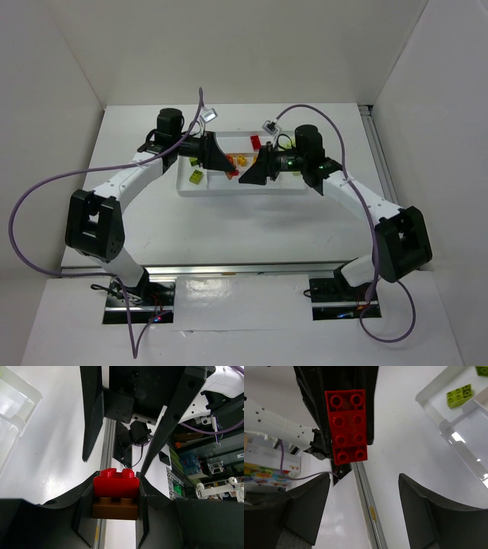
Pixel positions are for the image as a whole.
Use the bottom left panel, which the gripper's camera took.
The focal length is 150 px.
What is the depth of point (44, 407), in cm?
39.7
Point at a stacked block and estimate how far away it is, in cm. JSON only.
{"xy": [116, 484], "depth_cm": 10.7}
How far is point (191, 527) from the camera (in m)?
0.031
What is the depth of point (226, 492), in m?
1.059
